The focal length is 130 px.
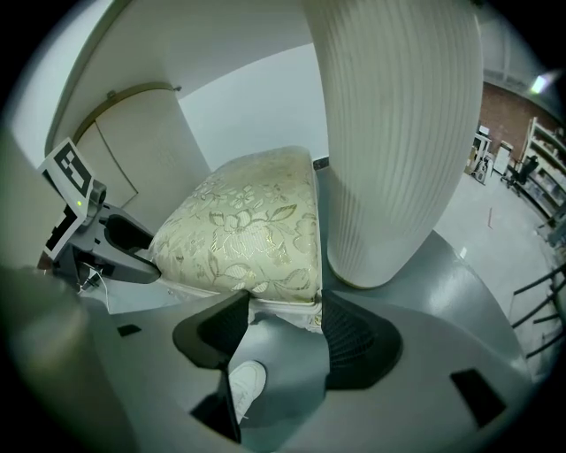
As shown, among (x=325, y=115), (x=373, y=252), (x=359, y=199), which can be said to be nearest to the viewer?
(x=359, y=199)

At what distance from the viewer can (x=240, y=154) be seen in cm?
86.0

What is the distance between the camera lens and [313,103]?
0.764 meters

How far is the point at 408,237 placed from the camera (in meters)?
0.198

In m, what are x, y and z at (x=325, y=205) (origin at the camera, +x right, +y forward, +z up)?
(0.243, 0.777, 0.117)

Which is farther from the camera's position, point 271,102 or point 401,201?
point 271,102

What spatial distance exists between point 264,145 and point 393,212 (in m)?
0.945

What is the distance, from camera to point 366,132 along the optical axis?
0.442 feet

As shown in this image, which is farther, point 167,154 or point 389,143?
point 167,154

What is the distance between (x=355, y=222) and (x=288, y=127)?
92.0 centimetres

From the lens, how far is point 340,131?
0.566ft

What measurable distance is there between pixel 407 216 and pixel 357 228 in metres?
0.100

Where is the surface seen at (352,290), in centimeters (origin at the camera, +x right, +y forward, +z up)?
(24.8, 42.9, -23.8)

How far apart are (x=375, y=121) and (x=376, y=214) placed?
143mm

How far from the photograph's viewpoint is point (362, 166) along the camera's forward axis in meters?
0.173

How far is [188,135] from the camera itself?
1.114ft

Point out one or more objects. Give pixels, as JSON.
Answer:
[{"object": "fluted pedestal", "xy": [399, 133]}]

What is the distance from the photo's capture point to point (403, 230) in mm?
190
